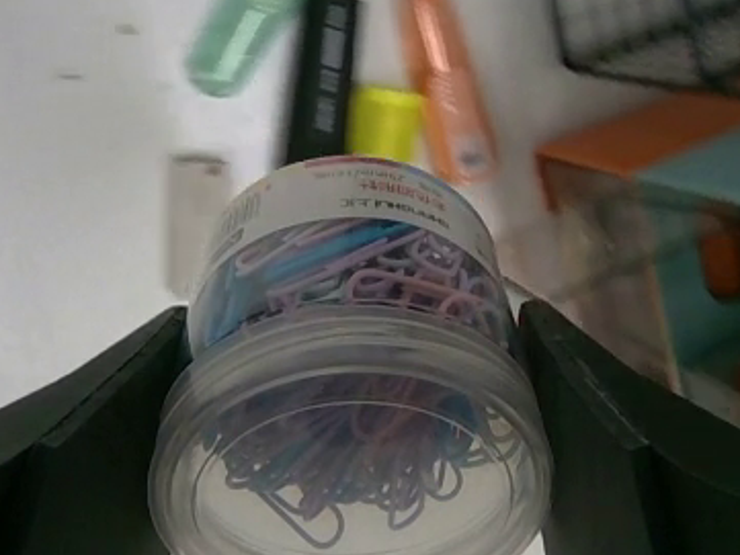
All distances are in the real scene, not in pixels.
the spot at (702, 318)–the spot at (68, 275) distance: 24.2 centimeters
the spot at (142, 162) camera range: 31.2 centimeters
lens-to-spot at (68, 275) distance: 31.5 centimeters
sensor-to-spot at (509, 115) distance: 35.2 centimeters
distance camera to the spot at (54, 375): 32.4 centimeters
